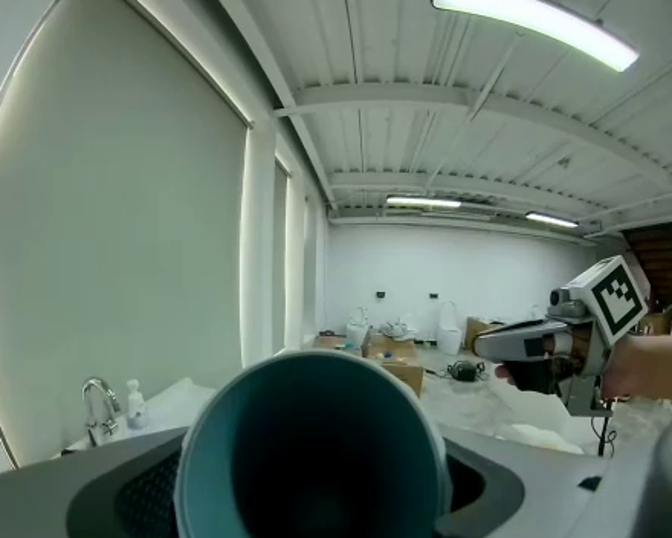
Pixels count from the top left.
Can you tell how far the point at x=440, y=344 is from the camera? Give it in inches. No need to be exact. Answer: Somewhere near 159 in.
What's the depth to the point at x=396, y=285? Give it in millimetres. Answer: Roughly 4672 mm from the viewpoint.
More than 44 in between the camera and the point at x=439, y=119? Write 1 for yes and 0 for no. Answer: 1
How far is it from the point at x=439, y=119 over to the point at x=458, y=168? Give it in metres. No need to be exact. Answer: Best guess: 1.14 m.
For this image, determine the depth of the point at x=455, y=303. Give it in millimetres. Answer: Approximately 4504 mm.
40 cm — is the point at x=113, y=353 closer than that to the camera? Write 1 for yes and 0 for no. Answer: 0
